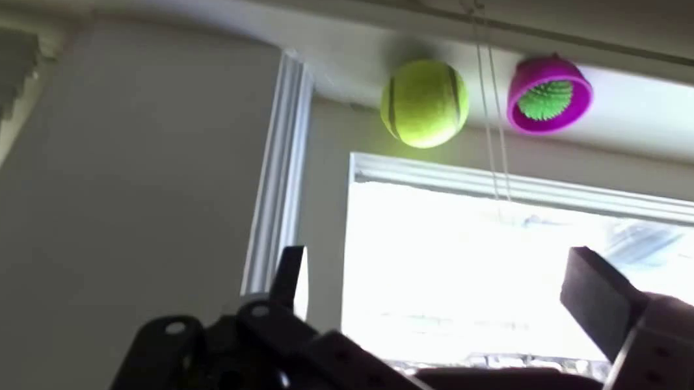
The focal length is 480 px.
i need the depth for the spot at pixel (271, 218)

Approximately 29.6cm

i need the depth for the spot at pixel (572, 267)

Approximately 15.3cm

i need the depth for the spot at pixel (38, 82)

Approximately 32.9cm

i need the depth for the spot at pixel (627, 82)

Approximately 37.0cm

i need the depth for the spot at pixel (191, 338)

Approximately 10.3cm

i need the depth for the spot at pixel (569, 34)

Approximately 66.1cm

